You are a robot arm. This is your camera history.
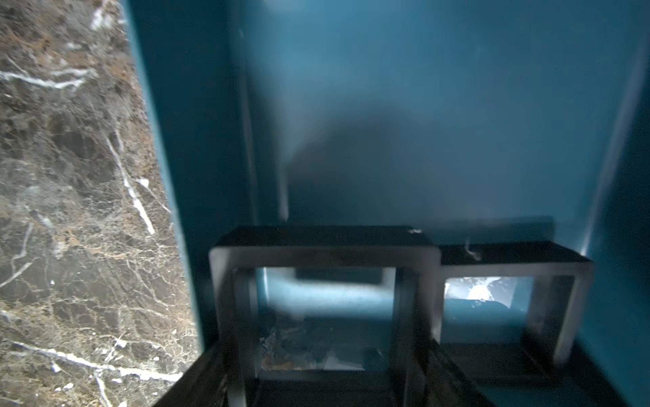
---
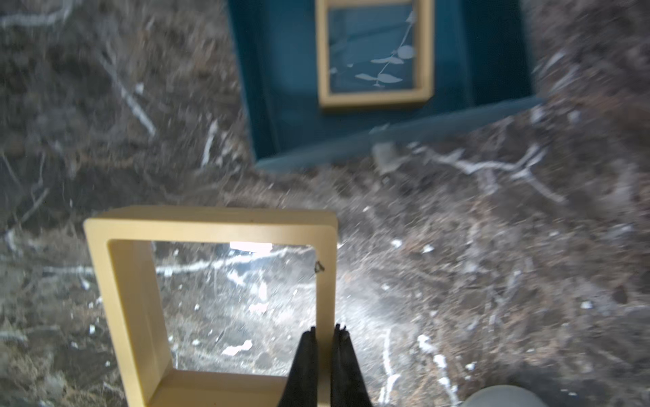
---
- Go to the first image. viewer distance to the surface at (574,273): 4.0 inches
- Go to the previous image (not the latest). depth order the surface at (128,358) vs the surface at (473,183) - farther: the surface at (128,358)
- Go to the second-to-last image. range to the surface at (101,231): 7.9 inches
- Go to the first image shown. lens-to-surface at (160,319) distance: 8.0 inches
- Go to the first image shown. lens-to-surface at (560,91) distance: 3.7 inches
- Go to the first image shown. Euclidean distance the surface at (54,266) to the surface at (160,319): 4.2 inches
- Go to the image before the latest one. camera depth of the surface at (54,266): 8.1 inches
